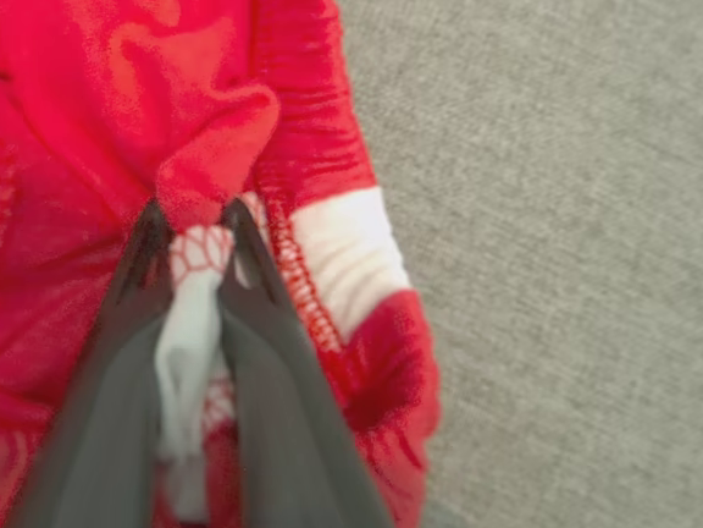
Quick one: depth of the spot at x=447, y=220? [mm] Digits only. 108
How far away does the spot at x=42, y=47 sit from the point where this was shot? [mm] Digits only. 82
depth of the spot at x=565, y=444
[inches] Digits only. 4.4
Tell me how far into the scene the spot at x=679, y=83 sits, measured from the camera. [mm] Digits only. 127
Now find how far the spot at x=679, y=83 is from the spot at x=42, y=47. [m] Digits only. 0.116
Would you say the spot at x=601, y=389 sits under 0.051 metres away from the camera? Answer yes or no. No
